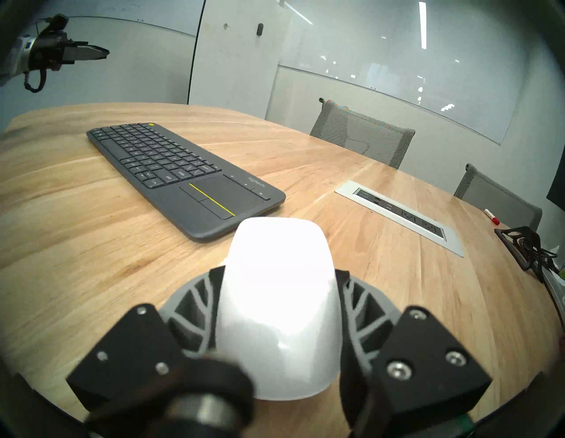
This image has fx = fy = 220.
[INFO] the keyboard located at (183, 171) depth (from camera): 260 mm
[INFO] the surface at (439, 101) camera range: 1942 mm
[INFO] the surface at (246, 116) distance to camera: 959 mm
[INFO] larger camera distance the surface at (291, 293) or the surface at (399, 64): the surface at (399, 64)
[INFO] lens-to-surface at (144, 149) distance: 290 mm
